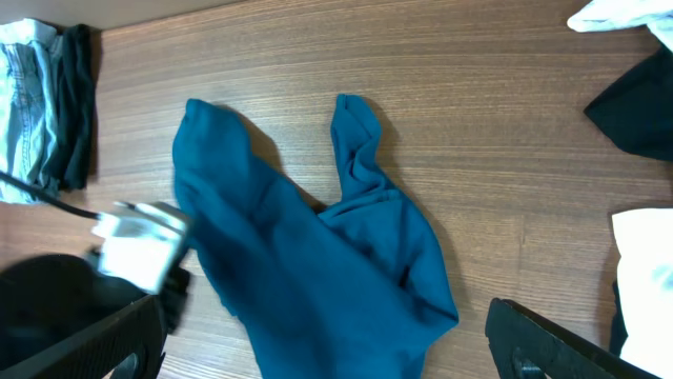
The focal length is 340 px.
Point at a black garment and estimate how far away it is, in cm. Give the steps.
Position in the image: (68, 167)
Opposite edges: (64, 189), (85, 25)
Size in pixels = √((85 - 64)² + (189 - 25)²) = 165 px
True size ≈ 27.0 cm
Depth = focal length × true size / size in pixels = 340 × 27.0 / 165 = 55.6 cm
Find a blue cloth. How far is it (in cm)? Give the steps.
Position in the image: (328, 279)
Opposite edges: (213, 284), (400, 190)
Size in pixels = √((400 - 213)² + (284 - 190)²) = 209 px
True size ≈ 25.9 cm
Depth = focal length × true size / size in pixels = 340 × 25.9 / 209 = 42.1 cm
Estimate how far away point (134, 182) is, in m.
0.527
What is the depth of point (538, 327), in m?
0.074
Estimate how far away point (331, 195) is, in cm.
41.9
